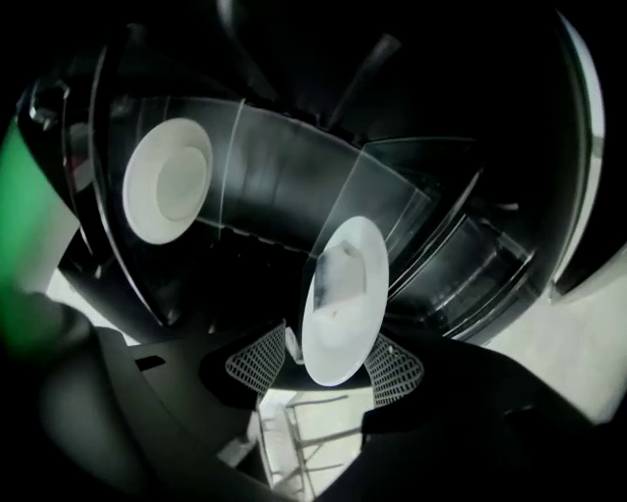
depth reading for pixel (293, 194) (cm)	30
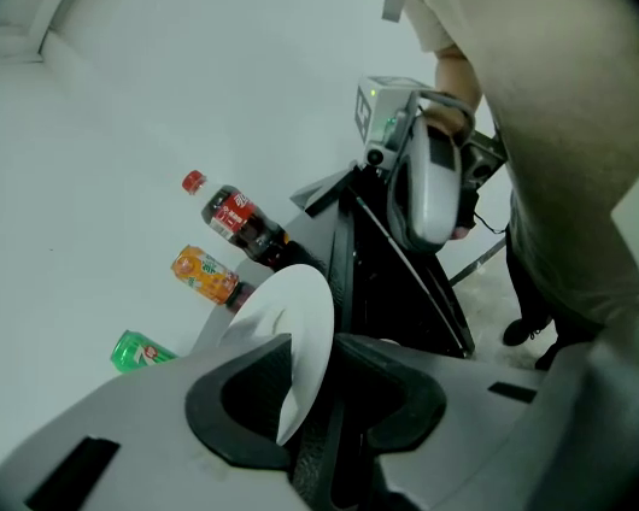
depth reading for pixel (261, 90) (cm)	43
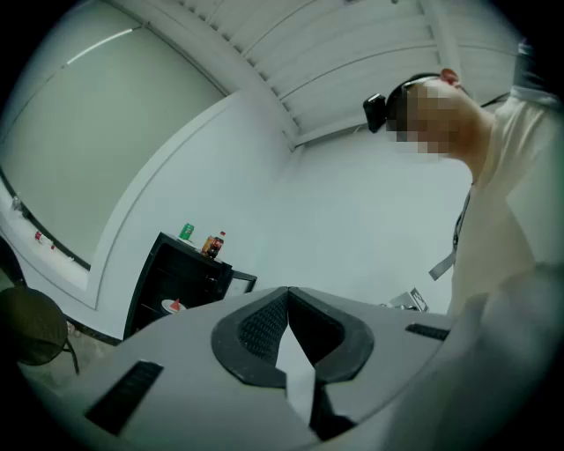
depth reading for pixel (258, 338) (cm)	7
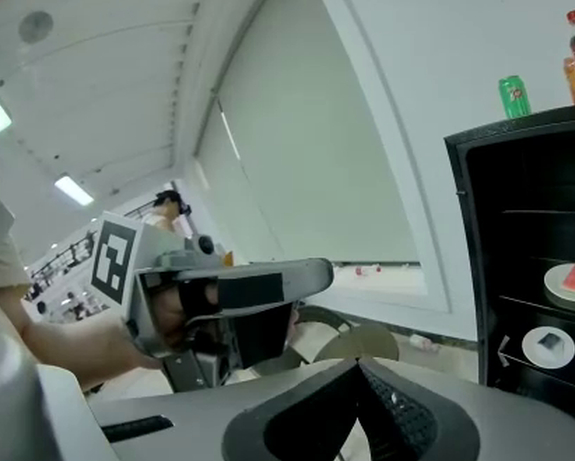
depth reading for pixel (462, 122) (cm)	49
